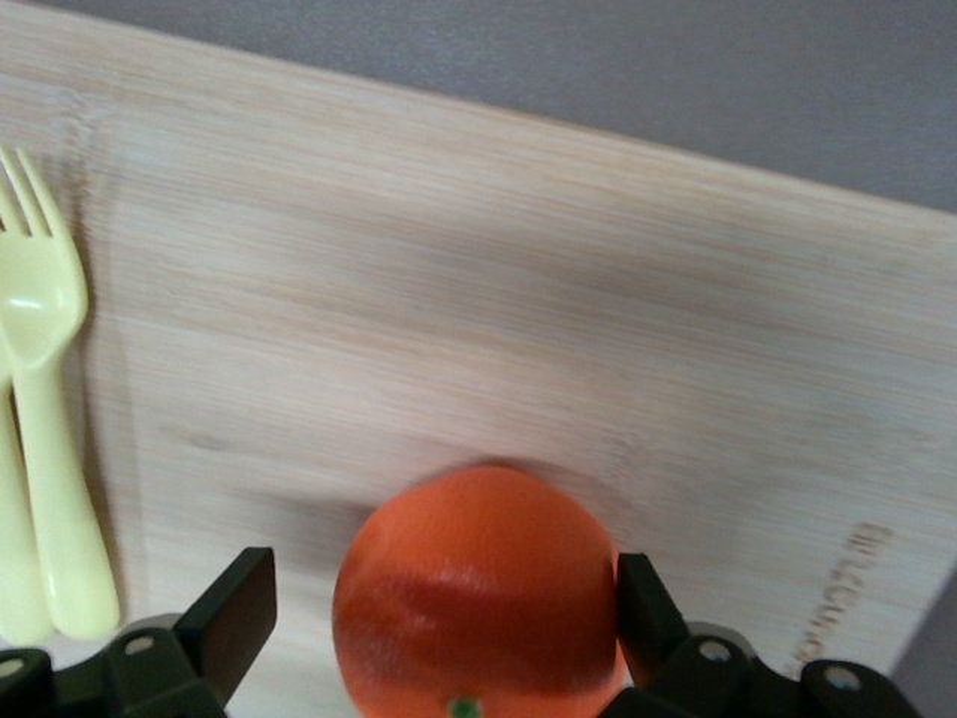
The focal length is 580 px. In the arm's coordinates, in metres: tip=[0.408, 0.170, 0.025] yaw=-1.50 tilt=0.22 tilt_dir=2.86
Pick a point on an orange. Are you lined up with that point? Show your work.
Orange: pixel (473, 602)
Going straight down, the gripper lands at: (446, 584)
Offset right in the picture ~ 0.010 m
Offset up in the picture ~ 0.020 m, ignoring height (the point only appears below the landing spot because of the viewpoint)
Picture right, in the arm's axes = (cos(yaw), sin(yaw)) = (cos(-1.50), sin(-1.50)) = (0.071, -0.997)
Picture up, in the arm's axes = (-sin(yaw), cos(yaw)) = (0.997, 0.071)
Move = offset right * picture right + offset up * picture up = 0.010 * (0.071, -0.997) + 0.020 * (0.997, 0.071) = (0.021, -0.009) m
Goal = tip + move = (0.408, 0.170) + (0.021, -0.009) = (0.429, 0.161) m
Length of the move = sqrt(0.021**2 + (-0.009)**2) = 0.023 m
Lined up (within 0.02 m)? 0.023 >= 0.02, so no
